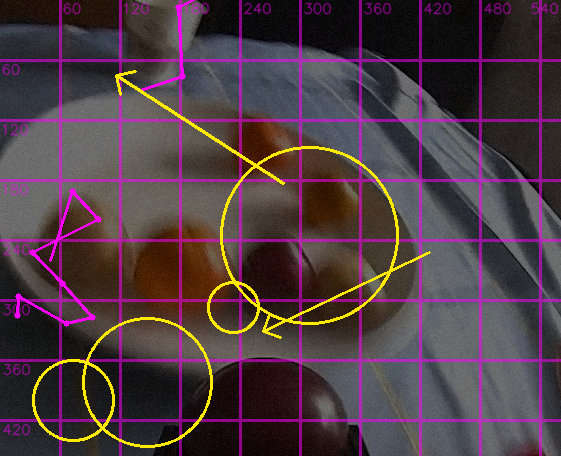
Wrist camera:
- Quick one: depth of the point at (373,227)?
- 34.1 cm.
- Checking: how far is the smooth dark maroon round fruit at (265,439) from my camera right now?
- 9.4 cm.
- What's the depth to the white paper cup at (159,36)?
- 43.6 cm.
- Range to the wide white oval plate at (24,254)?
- 21.1 cm.
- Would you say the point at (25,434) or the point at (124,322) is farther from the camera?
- The point at (124,322).
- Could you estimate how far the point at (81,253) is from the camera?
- 21.4 cm.
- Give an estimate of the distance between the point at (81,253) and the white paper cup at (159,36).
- 29.4 cm.
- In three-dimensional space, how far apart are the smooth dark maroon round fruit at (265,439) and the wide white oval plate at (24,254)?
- 16.7 cm.
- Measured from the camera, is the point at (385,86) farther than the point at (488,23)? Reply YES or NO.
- NO.
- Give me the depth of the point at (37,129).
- 28.2 cm.
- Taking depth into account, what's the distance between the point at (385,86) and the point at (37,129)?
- 49.6 cm.
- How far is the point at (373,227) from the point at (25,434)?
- 25.2 cm.
